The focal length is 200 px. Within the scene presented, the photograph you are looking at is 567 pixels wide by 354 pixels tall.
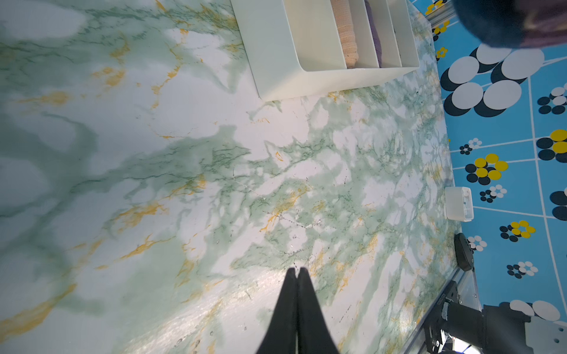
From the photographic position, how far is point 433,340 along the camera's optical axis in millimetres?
390

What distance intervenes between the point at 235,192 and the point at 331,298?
0.584 ft

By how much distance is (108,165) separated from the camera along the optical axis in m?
0.134

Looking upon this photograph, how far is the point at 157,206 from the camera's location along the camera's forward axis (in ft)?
0.487

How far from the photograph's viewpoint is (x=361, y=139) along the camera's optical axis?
12.87 inches

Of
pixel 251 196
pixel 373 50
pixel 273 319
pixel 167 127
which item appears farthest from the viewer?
pixel 373 50

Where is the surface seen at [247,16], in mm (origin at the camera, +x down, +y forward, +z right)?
(-133, 192, -47)

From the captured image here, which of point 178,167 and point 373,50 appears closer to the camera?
point 178,167

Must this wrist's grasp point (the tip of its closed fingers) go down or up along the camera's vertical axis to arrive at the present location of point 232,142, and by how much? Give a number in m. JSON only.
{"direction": "up", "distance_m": 0.070}

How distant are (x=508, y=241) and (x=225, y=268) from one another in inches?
32.31

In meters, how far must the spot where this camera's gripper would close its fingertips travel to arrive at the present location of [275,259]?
0.122

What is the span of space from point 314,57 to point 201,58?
122 mm

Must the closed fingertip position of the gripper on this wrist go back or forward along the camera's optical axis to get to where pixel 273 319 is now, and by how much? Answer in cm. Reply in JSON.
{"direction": "back", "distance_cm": 2.9}

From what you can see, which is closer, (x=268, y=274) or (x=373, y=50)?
(x=268, y=274)

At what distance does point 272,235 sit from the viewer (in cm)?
20.6

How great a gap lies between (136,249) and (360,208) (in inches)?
10.66

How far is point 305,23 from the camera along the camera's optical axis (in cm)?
22.8

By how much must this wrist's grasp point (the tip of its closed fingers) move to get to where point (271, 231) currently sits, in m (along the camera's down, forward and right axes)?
(0.015, 0.113, -0.024)

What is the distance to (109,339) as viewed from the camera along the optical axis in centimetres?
12.6

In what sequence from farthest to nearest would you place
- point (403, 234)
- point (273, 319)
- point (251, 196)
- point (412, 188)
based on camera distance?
point (412, 188), point (403, 234), point (251, 196), point (273, 319)

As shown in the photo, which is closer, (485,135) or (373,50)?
(373,50)

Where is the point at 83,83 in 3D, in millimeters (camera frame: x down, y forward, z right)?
(-50, 131, -140)

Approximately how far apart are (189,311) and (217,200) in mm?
82

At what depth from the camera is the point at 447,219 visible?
551 mm

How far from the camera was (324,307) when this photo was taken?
0.788 ft

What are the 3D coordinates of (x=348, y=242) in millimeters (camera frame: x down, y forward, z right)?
(104, 280, 74)

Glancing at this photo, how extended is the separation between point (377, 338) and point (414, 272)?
0.155m
